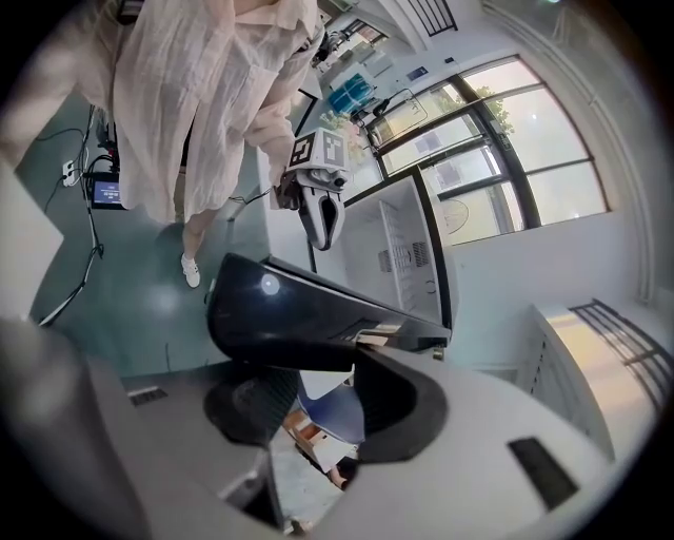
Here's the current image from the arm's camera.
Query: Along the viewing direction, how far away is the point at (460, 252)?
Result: 90.8 inches
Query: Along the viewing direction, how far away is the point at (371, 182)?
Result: 112.2 inches
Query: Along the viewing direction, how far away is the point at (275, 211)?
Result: 23.0 inches
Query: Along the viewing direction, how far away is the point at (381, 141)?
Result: 119.0 inches
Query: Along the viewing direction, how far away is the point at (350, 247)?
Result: 28.7 inches
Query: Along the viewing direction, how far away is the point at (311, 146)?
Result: 7.7 inches
